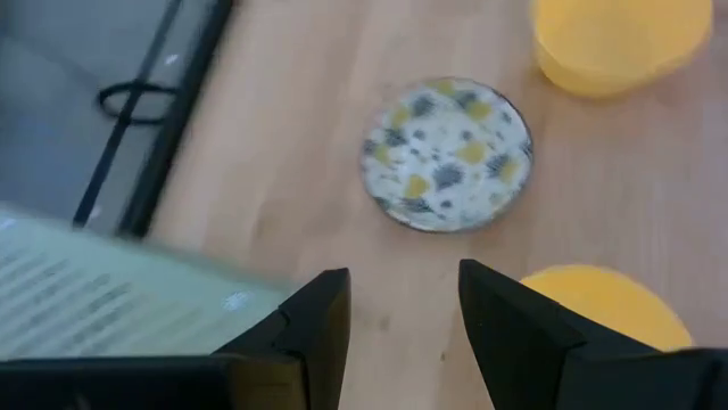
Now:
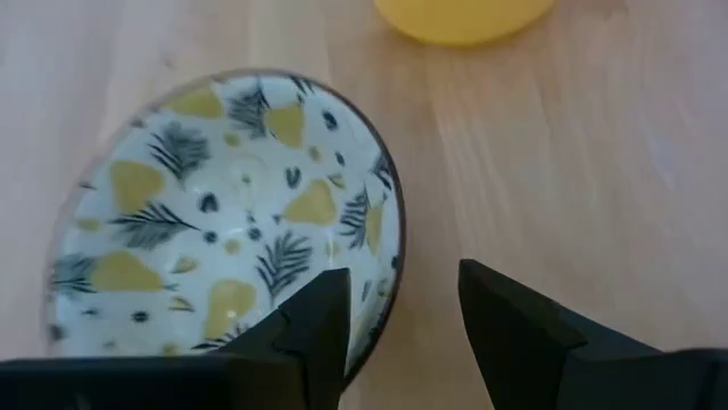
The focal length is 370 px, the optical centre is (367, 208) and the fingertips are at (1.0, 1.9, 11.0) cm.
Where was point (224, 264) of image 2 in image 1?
[417, 166]
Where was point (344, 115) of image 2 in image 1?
[515, 117]
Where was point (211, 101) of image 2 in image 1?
[448, 88]
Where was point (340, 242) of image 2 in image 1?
[482, 174]
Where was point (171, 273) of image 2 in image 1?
[394, 162]
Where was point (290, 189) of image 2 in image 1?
[463, 141]
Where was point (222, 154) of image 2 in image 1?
[439, 114]
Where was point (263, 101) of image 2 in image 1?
[473, 96]
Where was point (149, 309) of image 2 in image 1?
[386, 175]
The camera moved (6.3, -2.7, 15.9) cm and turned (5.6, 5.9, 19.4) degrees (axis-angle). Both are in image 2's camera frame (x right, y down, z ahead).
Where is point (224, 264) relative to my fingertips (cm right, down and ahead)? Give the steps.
Match in image 1: (417, 166)
Lens distortion: small
With the camera's turn undone = (417, 166) rotated by (-5.6, -5.9, -19.4) degrees = (369, 194)
Parallax in x = 369 - 224 = 145 px
Pixels from centre = 369 - 367 = 2 px
Depth = (focal length × move right - pixels from centre × move ahead) / parallax = (370 × 6.3 - 2 × 15.9) / 145 = (2331 - 31.8) / 145 = 2299.2 / 145 = 15.9 cm
Right of the camera = (x - centre x) × depth / focal length = (224 - 367) × 15.9 / 370 = -6.1 cm
Down from the camera = (y - centre y) × depth / focal length = (264 - 208) × 15.9 / 370 = 2.4 cm
From the fingertips = (right, down, depth) - fingertips = (-6.1, 2.4, 15.9) - (1.0, 1.9, 11.0) = (-7.1, 0.5, 4.9) cm
Between the fingers? no
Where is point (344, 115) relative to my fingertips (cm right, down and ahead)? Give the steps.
Match in image 1: (515, 117)
Lens distortion: small
With the camera's turn undone = (515, 117) rotated by (-5.6, -5.9, -19.4) degrees = (440, 121)
Parallax in x = 440 - 344 = 96 px
Pixels from centre = 440 - 367 = 73 px
Depth = (focal length × move right - pixels from centre × move ahead) / parallax = (370 × 6.3 - 73 × 15.9) / 96 = (2331 - 1160.7) / 96 = 1170.3 / 96 = 12.2 cm
Right of the camera = (x - centre x) × depth / focal length = (344 - 367) × 12.2 / 370 = -0.8 cm
Down from the camera = (y - centre y) × depth / focal length = (115 - 208) × 12.2 / 370 = -3.1 cm
From the fingertips = (right, down, depth) - fingertips = (-0.8, -3.1, 12.2) - (1.0, 1.9, 11.0) = (-1.8, -5.0, 1.2) cm
Between the fingers? no
